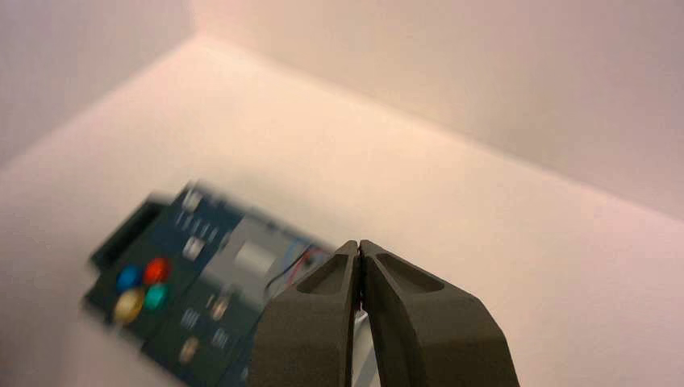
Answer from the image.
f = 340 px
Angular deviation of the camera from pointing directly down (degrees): 34 deg
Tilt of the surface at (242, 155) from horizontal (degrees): 0 deg
